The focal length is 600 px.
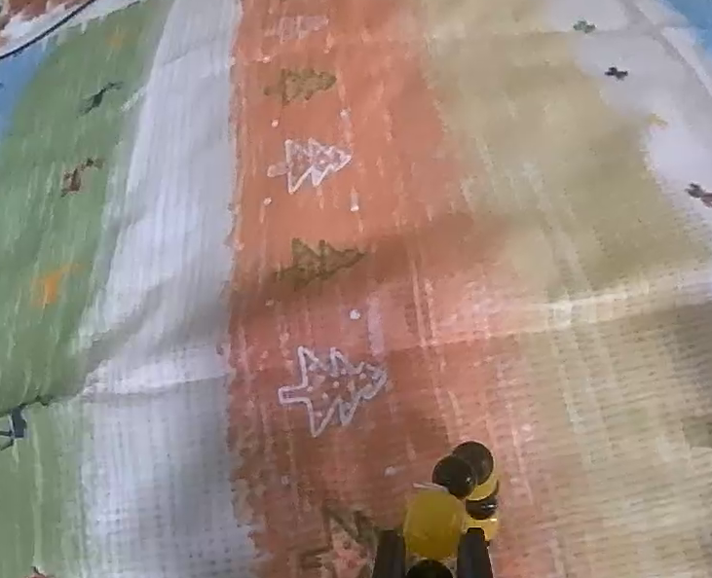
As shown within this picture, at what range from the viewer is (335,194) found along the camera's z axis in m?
0.291

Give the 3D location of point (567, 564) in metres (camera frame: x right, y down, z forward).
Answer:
(0.072, 0.093, 0.179)

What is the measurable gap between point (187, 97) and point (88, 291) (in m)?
0.146

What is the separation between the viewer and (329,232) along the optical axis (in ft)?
0.910

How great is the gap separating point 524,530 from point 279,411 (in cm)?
10.2

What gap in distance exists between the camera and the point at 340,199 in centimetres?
28.8

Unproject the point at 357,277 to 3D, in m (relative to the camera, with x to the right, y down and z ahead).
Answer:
(0.001, -0.005, 0.257)

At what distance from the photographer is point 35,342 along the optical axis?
0.264m

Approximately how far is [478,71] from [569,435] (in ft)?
0.741

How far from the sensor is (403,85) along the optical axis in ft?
1.098

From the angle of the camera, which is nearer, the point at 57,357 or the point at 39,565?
the point at 39,565

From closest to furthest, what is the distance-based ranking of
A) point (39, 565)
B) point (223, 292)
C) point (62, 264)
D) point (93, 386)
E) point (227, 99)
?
point (39, 565) < point (93, 386) < point (223, 292) < point (62, 264) < point (227, 99)

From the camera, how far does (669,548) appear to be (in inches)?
6.94

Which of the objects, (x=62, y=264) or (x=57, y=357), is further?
(x=62, y=264)

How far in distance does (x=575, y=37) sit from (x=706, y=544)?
1.038ft

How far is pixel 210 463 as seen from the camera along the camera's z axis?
216 millimetres

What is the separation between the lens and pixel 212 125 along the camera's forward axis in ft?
1.101

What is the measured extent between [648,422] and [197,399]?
0.581 feet

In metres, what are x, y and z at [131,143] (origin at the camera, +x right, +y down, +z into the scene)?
(-0.136, -0.092, 0.340)

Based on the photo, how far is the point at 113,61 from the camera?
0.407 metres

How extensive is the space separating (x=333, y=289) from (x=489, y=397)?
0.080 m

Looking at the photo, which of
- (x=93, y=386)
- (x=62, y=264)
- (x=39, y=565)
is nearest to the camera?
(x=39, y=565)
